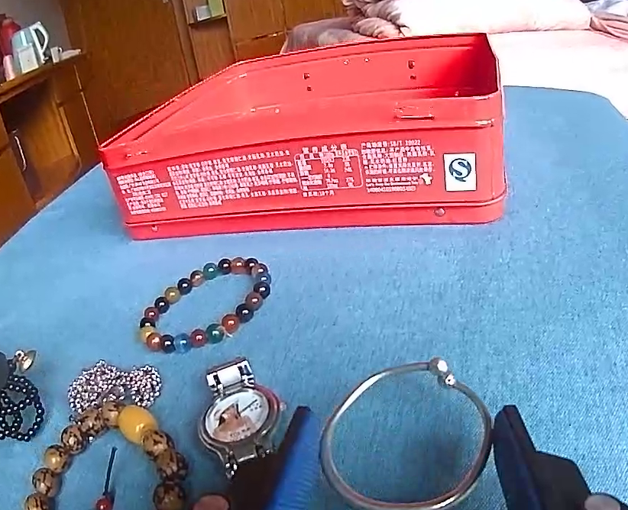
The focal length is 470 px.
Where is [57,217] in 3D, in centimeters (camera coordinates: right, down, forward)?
(-25.1, -4.1, 40.8)

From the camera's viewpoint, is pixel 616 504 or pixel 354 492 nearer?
pixel 616 504

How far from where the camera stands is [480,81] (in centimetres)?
37.8

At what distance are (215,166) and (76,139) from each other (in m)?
2.015

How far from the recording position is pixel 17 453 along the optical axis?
0.550 feet

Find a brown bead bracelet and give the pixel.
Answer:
(100,469)

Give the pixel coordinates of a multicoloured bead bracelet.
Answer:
[207,305]

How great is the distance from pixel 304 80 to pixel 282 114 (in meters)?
0.236

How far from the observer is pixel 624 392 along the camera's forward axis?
126 millimetres

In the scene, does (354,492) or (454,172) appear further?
(454,172)

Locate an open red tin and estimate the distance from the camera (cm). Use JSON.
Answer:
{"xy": [314, 163], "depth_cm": 24.0}

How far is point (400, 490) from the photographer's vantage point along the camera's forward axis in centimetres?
12.1

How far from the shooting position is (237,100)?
45.2 centimetres

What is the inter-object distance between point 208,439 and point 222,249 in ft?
0.456

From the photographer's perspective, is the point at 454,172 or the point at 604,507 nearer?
the point at 604,507

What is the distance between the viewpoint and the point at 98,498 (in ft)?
0.460

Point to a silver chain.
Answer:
[111,381]

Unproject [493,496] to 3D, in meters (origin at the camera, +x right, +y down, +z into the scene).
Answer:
(0.048, 0.067, 0.111)

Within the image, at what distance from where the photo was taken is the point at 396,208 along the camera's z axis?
241mm

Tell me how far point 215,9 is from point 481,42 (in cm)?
334.9

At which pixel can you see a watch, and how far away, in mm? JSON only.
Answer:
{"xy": [241, 423], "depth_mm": 148}

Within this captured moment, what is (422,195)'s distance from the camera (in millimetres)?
232

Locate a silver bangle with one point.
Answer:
(406, 438)
